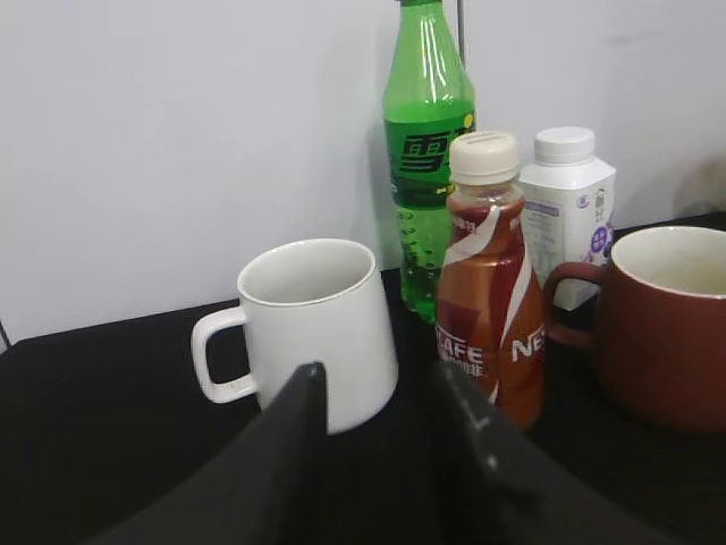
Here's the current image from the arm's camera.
I need to know which of point column 245, row 135 and the white cup at column 313, row 325 is farther from the camera.
point column 245, row 135
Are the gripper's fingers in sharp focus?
No, the dark gripper fingers at the bottom look blurry.
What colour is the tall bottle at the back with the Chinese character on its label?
The tall bottle at the back is green.
Find the distance between point column 370, row 193 and the camera. Report lengths in cm. Number only.
45
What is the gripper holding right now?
Nothing, it looks empty.
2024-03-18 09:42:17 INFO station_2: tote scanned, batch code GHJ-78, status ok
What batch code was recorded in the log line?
GHJ-78
